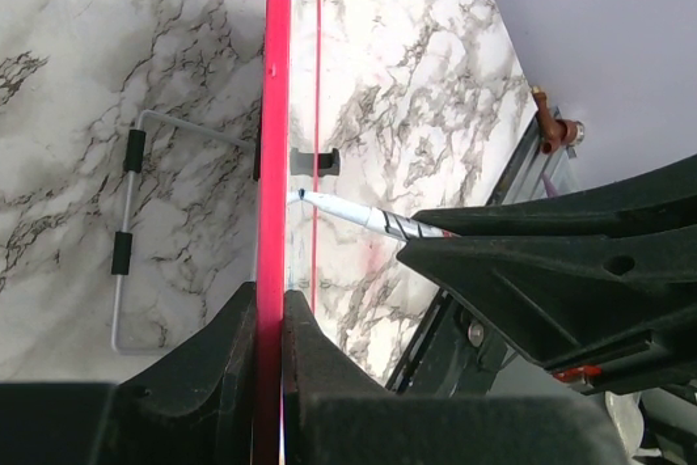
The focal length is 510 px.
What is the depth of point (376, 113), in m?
0.490
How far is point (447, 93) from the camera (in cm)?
57.5
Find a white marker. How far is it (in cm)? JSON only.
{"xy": [375, 219], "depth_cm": 21.4}
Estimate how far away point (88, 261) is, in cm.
30.3
